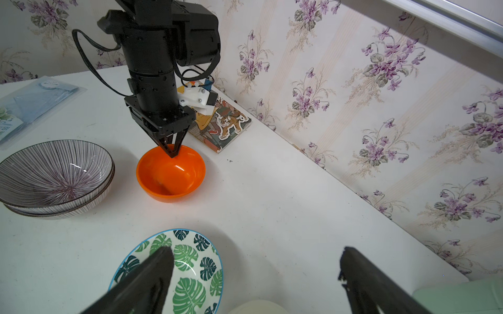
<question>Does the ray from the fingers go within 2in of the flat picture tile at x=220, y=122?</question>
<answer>nope</answer>
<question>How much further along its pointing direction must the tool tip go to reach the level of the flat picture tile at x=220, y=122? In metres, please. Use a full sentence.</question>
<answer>The forward distance from the fingertips along the gripper's axis to the flat picture tile at x=220, y=122 is 0.430m.</answer>
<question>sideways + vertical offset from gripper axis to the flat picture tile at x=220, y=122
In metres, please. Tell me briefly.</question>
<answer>Shift 0.098m left and 0.057m down.</answer>
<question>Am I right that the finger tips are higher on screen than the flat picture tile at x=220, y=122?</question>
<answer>Nope.</answer>
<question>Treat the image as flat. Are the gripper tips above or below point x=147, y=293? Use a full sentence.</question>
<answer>In the image, the gripper tips are above point x=147, y=293.</answer>
